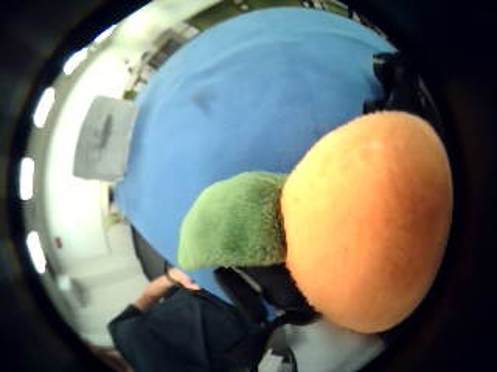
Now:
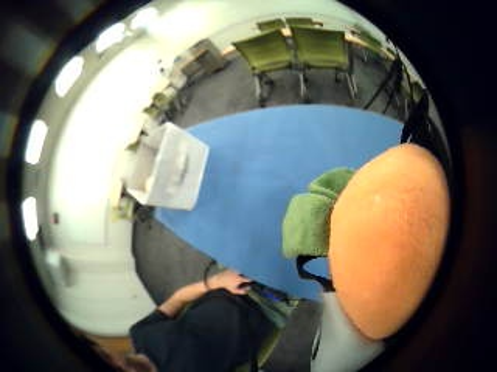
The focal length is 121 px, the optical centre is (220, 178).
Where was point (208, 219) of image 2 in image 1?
[128, 181]
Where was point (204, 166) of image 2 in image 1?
[130, 125]
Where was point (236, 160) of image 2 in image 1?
[148, 99]
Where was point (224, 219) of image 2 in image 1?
[135, 173]
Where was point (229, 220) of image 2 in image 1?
[137, 172]
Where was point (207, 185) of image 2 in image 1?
[130, 142]
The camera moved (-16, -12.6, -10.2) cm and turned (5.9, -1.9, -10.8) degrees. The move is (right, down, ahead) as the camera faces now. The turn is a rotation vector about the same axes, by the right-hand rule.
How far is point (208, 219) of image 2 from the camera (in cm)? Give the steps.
In image 1: (128, 181)
Lens distortion: too large to triangulate
Estimated depth ≈ 33.2 cm
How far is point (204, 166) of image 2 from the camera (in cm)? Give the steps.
In image 1: (130, 125)
Lens distortion: too large to triangulate
Estimated depth ≈ 39.8 cm
